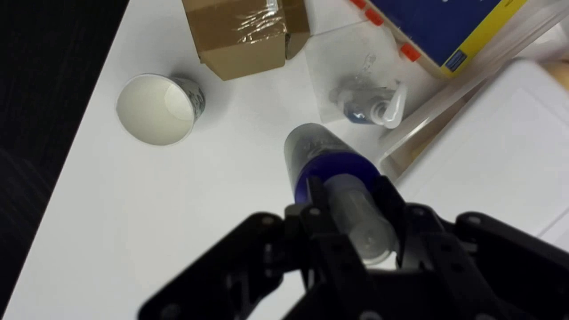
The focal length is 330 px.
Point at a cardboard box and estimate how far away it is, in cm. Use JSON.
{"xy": [250, 32], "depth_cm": 39.8}
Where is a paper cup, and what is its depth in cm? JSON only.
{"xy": [161, 101], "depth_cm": 46.3}
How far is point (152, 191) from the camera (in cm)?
53.4
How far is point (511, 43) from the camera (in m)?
0.442
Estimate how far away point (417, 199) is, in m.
0.393
